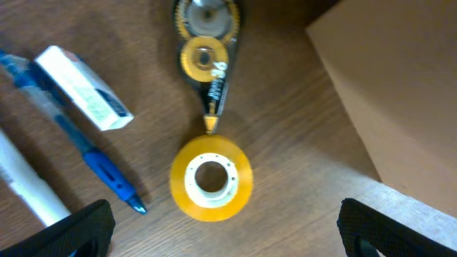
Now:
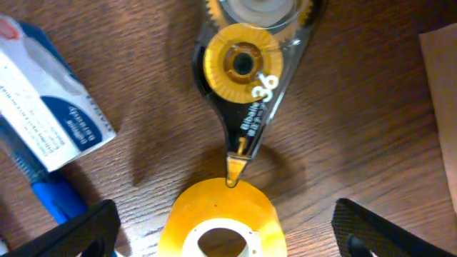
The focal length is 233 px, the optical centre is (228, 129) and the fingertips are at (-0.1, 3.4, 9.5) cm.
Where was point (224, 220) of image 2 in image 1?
[209, 154]
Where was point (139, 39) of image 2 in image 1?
[140, 55]
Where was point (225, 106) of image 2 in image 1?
[198, 85]
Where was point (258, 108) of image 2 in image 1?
[218, 82]
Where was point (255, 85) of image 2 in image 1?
[213, 69]
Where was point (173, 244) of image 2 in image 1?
[179, 176]
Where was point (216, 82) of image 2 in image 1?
[191, 71]
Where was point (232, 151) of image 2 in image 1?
[207, 113]
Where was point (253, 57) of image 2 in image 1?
[209, 53]
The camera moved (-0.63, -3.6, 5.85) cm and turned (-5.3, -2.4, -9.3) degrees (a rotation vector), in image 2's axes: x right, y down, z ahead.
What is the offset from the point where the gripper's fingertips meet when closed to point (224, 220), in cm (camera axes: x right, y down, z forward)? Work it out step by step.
In image 1: (209, 154)
Lens distortion: small
Corrected for the turn = (209, 154) rotated by (5.3, 2.4, 9.3) degrees = (217, 130)
Parallax in y = 130 − 220 = -90 px
Pixels from centre = 130 − 129 = 1 px
Depth = (focal length × move down − pixels from centre × move ahead) ÷ parallax = (233 × (-3.6) − 1 × 5.85) ÷ (-90) = (-838.8 − 5.85) ÷ (-90) = -844.65 ÷ (-90) = 9.4 cm
Right of the camera = (x − centre x) × depth ÷ focal length = (224 − 228) × 9.4 ÷ 233 = -0.2 cm
Down from the camera = (y − centre y) × depth ÷ focal length = (220 − 129) × 9.4 ÷ 233 = 3.7 cm
Offset = (right, down, depth) − fingertips = (-0.2, 3.7, 9.4) − (-0.1, 3.4, 9.5) = (-0.1, 0.3, -0.1) cm
Between the fingers? yes
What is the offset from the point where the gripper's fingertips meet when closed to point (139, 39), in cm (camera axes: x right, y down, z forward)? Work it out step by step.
In image 1: (140, 55)
Lens distortion: small
Corrected for the turn = (140, 55) rotated by (5.3, 2.4, 9.3) degrees = (163, 19)
Parallax in x = 163 − 139 = 24 px
Pixels from centre = 163 − 228 = -65 px
Depth = (focal length × move right − pixels from centre × move ahead) ÷ parallax = (233 × (-0.63) − (-65) × 5.85) ÷ 24 = (-146.79 − (-380.25)) ÷ 24 = 233.46 ÷ 24 = 9.7 cm
Right of the camera = (x − centre x) × depth ÷ focal length = (139 − 228) × 9.7 ÷ 233 = -3.7 cm
Down from the camera = (y − centre y) × depth ÷ focal length = (39 − 129) × 9.7 ÷ 233 = -3.7 cm
Offset = (right, down, depth) − fingertips = (-3.7, -3.7, 9.7) − (-0.1, 3.4, 9.5) = (-3.6, -7.1, 0.2) cm
Between the fingers? no
